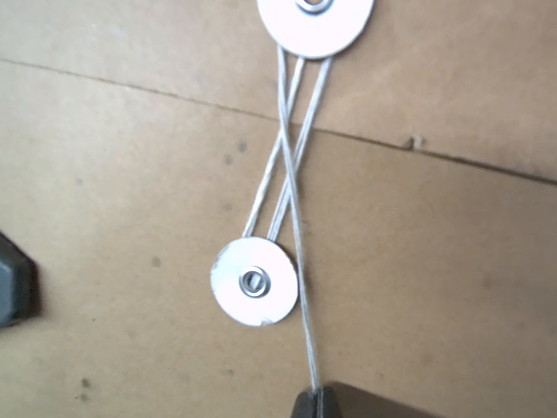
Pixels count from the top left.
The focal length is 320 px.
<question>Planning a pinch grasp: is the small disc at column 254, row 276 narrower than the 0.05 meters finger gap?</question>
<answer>Yes.</answer>
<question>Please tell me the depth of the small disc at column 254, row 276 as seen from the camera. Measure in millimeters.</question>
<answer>~89 millimeters.</answer>
